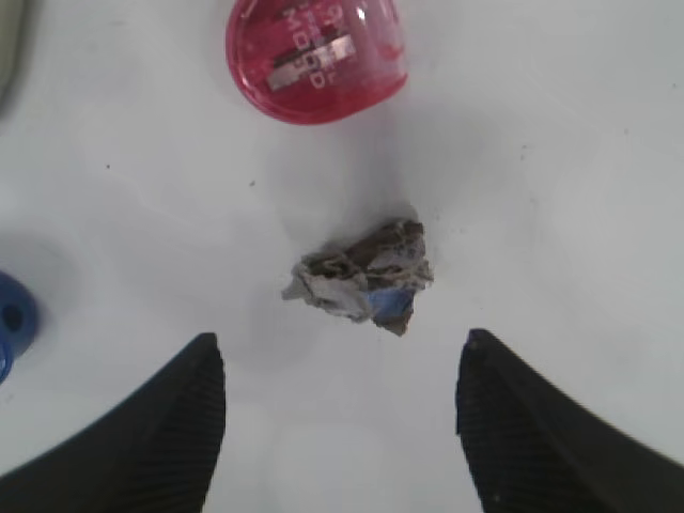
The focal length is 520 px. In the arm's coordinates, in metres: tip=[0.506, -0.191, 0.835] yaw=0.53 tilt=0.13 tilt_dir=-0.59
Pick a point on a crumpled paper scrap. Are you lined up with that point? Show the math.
Crumpled paper scrap: pixel (361, 280)
Going straight down, the gripper lands at: (331, 276)
Error right in the picture ~ 0.007 m
Error up in the picture ~ 0.004 m
Picture right, in the arm's axes = (cos(yaw), sin(yaw)) = (cos(0.53), sin(0.53)) = (0.863, 0.506)
Picture up, in the arm's axes = (-sin(yaw), cos(yaw)) = (-0.506, 0.863)
Move = error right * picture right + error up * picture up = 0.007 * (0.863, 0.506) + 0.004 * (-0.506, 0.863) = (0.004, 0.007) m
Target = tip + move = (0.506, -0.191) + (0.004, 0.007) = (0.510, -0.184) m
Length of the move = sqrt(0.004**2 + 0.007**2) = 0.008 m
Lined up (within 0.02 m)? 0.008 < 0.02, so yes
